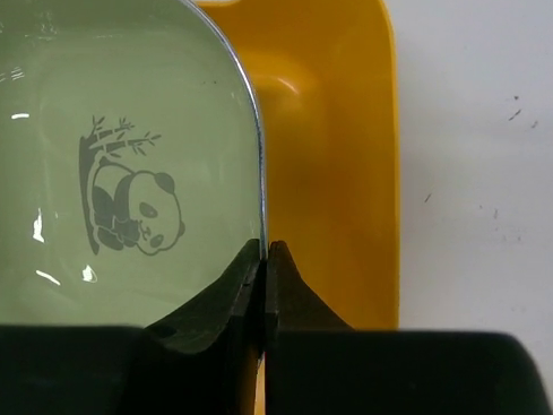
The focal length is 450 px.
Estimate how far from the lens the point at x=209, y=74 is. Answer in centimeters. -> The point at x=209, y=74 has a depth from the camera of 16 cm.
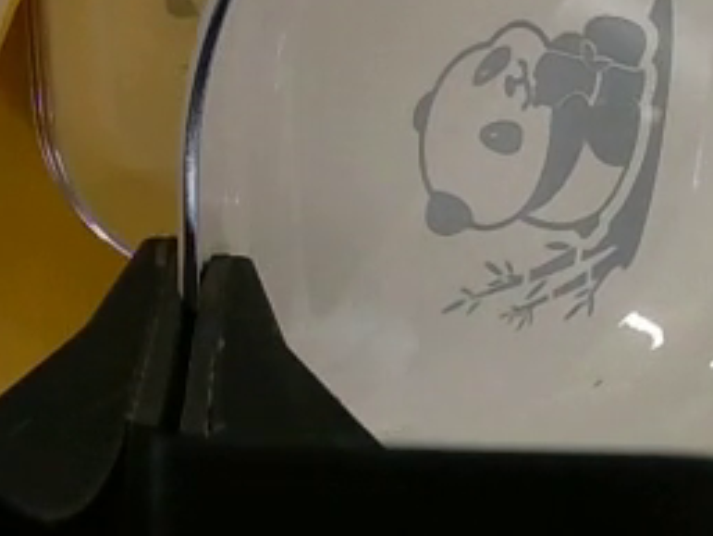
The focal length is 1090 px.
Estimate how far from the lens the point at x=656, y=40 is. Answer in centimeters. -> The point at x=656, y=40 has a depth from the camera of 19 cm.
